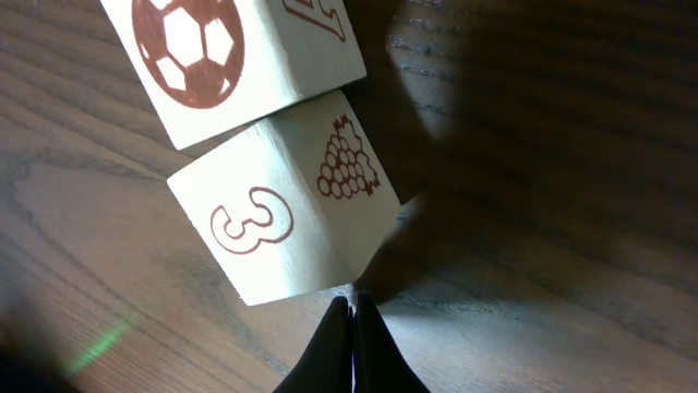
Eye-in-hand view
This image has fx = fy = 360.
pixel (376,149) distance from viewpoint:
8 centimetres
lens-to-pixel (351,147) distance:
7 centimetres
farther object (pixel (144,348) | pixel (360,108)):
pixel (144,348)
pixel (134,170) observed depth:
12 centimetres
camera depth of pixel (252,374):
14 centimetres
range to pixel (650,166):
6 centimetres
